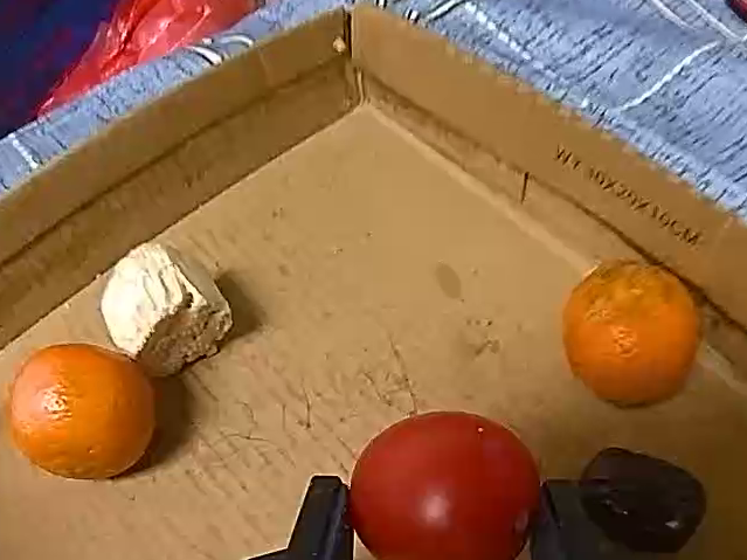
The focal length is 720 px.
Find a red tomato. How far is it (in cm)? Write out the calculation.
Location: (442, 493)
Opposite edges: (354, 469), (529, 525)
Apparent span = sqrt((529 - 354)^2 + (525 - 469)^2) = 184 px
Actual span: about 3.0 cm
Depth = focal length * actual span / apparent span = 720 * 3.0 / 184 = 11.7 cm
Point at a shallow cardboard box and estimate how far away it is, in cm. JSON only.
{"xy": [396, 214], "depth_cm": 19.8}
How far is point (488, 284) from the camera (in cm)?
18.3
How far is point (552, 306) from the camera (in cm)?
17.9
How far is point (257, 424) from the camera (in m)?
0.161
